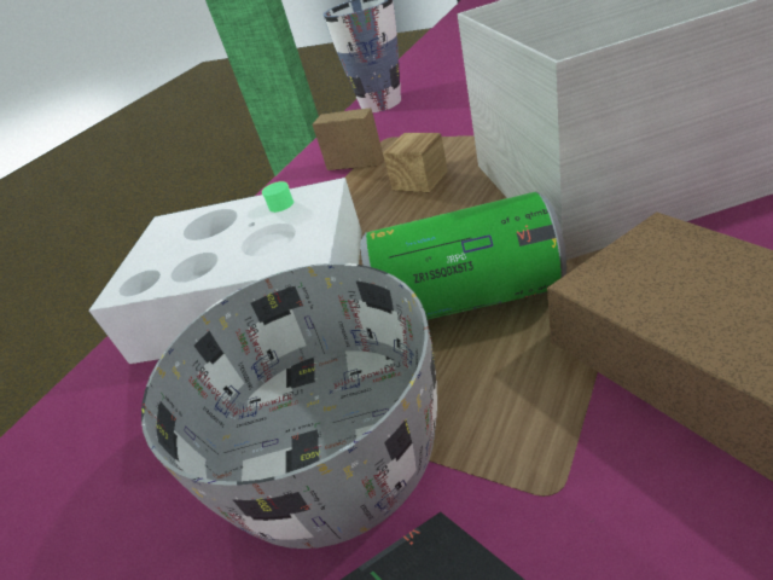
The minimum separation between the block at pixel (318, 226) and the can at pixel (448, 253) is 0.02 metres.
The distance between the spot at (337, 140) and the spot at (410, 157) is 0.12 metres.
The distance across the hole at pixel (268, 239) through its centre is 0.04 metres.
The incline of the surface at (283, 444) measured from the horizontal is 0 degrees.
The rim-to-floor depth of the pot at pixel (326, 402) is 0.06 metres.
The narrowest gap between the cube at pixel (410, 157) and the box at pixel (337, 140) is 0.05 metres.
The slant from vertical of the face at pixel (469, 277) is 17 degrees.
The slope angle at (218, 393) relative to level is 80 degrees.
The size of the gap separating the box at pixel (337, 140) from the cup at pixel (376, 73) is 0.13 metres.
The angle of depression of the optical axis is 37 degrees.
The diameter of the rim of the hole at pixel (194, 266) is 0.04 metres.
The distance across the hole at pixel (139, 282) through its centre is 0.03 metres.
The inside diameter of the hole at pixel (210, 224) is 0.05 metres.
